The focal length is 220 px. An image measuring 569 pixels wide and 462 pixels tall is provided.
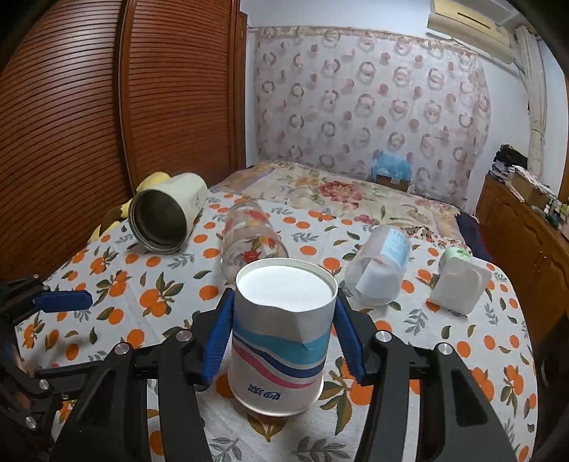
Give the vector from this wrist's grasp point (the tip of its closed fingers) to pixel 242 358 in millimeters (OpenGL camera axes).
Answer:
(-23, -27, 26)

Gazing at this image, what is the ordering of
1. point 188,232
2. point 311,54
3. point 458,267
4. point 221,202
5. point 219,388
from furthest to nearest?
point 311,54
point 221,202
point 188,232
point 458,267
point 219,388

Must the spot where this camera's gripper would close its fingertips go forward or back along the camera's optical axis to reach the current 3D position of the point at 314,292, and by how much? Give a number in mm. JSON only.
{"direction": "back", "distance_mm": 29}

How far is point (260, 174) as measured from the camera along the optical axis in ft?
3.957

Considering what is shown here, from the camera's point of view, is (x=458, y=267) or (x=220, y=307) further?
(x=458, y=267)

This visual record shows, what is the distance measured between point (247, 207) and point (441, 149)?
2048 millimetres

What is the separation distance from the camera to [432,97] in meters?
1.263

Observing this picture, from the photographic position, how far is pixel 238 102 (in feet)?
4.131

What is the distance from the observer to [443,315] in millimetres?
186

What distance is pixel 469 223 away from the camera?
0.935m

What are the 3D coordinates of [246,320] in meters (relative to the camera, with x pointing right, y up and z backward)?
(-0.017, -0.036, -0.093)

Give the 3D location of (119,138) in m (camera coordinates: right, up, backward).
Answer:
(-0.644, 0.401, -0.610)

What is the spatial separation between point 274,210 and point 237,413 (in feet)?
1.018

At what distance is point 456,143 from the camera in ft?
4.423

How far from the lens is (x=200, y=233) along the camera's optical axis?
0.308m

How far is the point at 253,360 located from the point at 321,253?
0.639 feet

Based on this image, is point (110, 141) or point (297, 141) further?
point (297, 141)

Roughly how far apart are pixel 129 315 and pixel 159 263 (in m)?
0.086

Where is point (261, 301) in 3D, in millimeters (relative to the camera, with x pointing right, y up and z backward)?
(-9, -26, -89)

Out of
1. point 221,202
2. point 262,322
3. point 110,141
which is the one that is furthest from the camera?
point 110,141

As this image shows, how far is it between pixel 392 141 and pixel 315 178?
102.3 cm

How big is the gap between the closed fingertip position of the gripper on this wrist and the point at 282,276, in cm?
2.5

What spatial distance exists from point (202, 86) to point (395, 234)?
45.59 inches

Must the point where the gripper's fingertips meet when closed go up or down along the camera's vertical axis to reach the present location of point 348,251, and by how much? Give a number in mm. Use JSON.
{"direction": "up", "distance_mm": 22}

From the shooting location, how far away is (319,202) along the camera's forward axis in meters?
1.047

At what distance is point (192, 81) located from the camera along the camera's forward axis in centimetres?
79.7

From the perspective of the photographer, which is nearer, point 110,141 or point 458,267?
point 458,267
